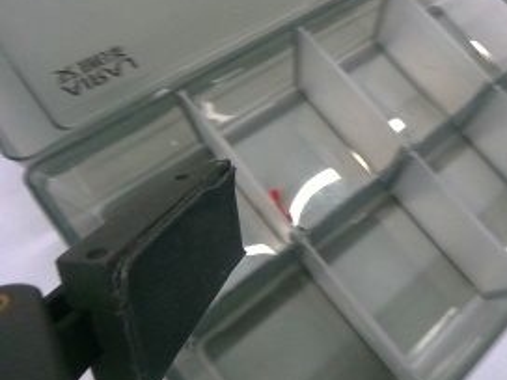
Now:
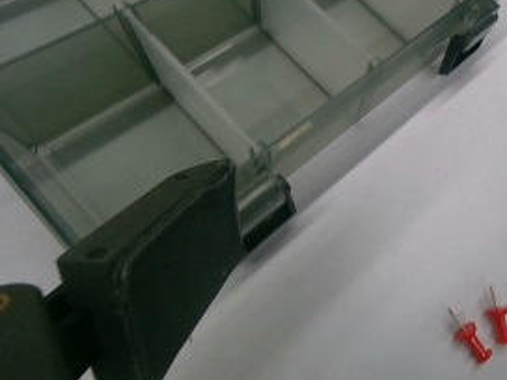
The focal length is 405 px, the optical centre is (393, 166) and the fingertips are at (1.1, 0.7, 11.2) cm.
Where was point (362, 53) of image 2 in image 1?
out of view
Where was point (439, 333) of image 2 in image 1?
out of view
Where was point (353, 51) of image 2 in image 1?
[504, 262]
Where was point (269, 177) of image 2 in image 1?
out of view
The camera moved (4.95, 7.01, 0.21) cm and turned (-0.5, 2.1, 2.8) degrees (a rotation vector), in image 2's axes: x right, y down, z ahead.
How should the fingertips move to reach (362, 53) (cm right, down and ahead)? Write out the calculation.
Match in image 1: out of view, so can't triangulate
Depth ≈ 13.4 cm
Right of the camera = (x - centre x) × depth / focal length = (362 - 393) × 13.4 / 405 = -1.0 cm
Down from the camera = (y - centre y) × depth / focal length = (53 - 166) × 13.4 / 405 = -3.7 cm
From the fingertips = (right, down, depth) - fingertips = (-1.0, -3.7, 13.4) - (1.1, 0.7, 11.2) = (-2.1, -4.4, 2.2) cm
Is that point where the fingertips would close? no
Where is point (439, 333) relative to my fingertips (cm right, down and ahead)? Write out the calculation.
Match in image 1: out of view, so can't triangulate
Depth ≈ 14.9 cm
Right of the camera = (x - centre x) × depth / focal length = (439 - 393) × 14.9 / 405 = 1.7 cm
Down from the camera = (y - centre y) × depth / focal length = (333 - 166) × 14.9 / 405 = 6.1 cm
From the fingertips = (right, down, depth) - fingertips = (1.7, 6.1, 14.9) - (1.1, 0.7, 11.2) = (0.6, 5.4, 3.7) cm
Is that point where the fingertips would close? no
